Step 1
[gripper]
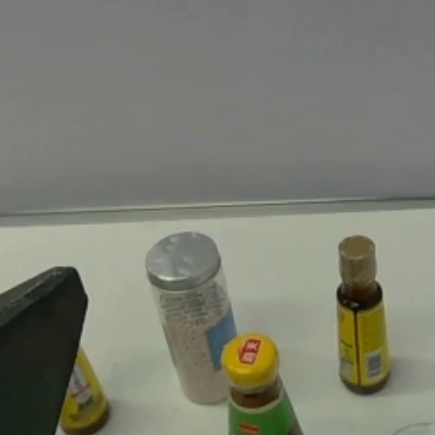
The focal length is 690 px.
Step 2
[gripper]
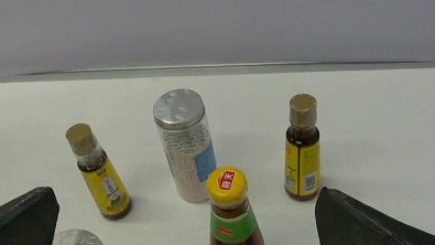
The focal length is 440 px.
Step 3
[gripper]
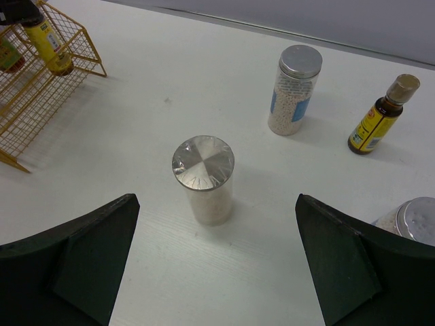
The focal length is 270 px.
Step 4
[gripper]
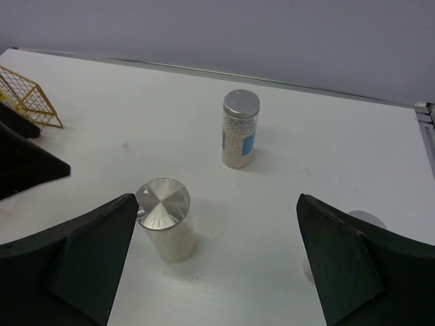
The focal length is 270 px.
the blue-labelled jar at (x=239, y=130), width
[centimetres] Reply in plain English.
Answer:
I'd estimate 6 centimetres.
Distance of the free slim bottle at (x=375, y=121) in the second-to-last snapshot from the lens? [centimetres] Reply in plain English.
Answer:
It's about 38 centimetres away.
